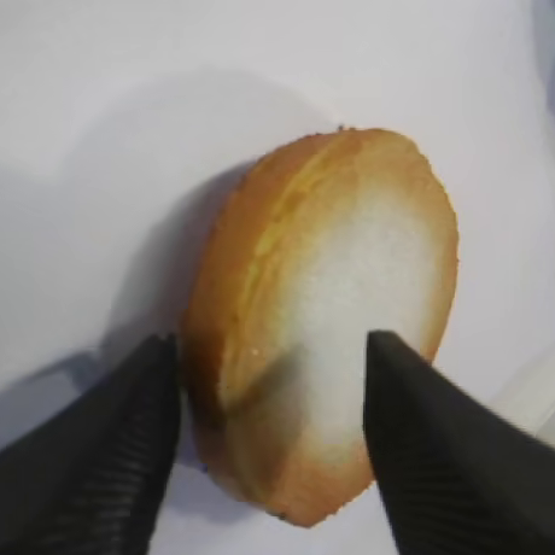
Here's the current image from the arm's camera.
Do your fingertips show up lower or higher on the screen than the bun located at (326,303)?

lower

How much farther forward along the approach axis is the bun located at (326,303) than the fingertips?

about 0.4 in

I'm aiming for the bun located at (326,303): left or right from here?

right

